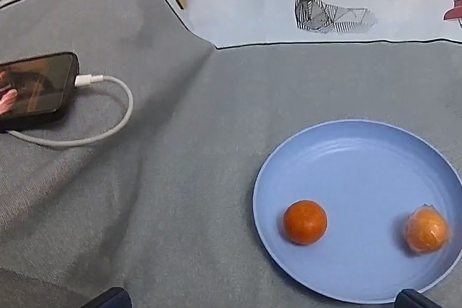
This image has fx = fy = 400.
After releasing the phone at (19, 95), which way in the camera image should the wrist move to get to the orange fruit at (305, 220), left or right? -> right
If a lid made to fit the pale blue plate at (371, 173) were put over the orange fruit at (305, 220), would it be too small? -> no
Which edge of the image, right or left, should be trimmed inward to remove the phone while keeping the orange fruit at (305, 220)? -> left
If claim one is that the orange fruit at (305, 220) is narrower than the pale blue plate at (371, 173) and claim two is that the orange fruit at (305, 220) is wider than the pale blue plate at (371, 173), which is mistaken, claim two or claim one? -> claim two
